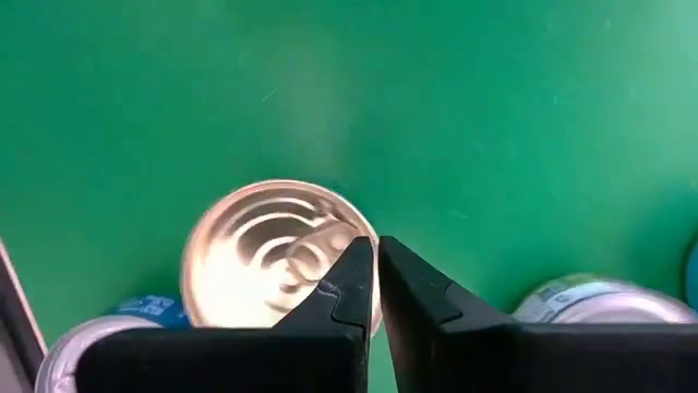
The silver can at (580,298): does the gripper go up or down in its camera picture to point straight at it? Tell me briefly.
Shift down, then it points at the silver can at (580,298).
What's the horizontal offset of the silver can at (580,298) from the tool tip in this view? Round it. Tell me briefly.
I'd say 10 cm to the right.
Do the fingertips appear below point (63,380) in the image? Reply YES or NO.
NO.
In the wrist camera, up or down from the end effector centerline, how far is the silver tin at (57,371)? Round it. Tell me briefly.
8 cm down.
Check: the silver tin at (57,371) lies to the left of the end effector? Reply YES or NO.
YES
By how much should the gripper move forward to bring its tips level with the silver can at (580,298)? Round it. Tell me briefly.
Approximately 4 cm.
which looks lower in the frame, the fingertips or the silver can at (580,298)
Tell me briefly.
In the frame, the silver can at (580,298) appears lower than the fingertips.
